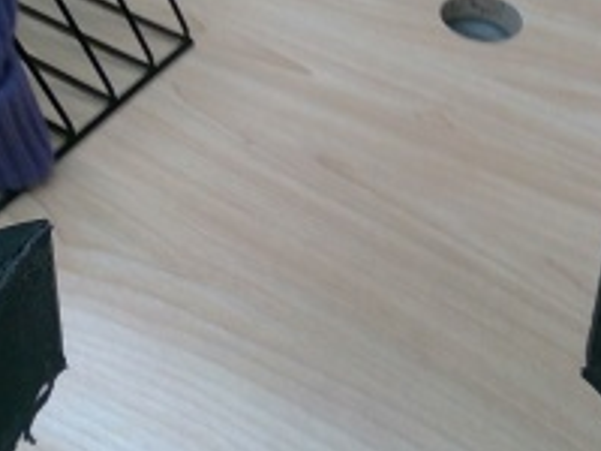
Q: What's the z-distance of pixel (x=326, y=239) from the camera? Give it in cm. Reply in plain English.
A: The range from the camera to pixel (x=326, y=239) is 29.5cm.
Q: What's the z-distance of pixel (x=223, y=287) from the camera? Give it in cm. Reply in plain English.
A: The range from the camera to pixel (x=223, y=287) is 27.8cm.
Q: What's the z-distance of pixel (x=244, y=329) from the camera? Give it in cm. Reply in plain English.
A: The range from the camera to pixel (x=244, y=329) is 26.6cm.
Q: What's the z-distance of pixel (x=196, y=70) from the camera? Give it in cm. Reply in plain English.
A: The range from the camera to pixel (x=196, y=70) is 35.7cm.
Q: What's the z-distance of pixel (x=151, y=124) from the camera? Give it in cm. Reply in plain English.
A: The range from the camera to pixel (x=151, y=124) is 33.2cm.
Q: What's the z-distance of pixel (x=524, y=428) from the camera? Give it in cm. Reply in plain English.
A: The range from the camera to pixel (x=524, y=428) is 24.9cm.
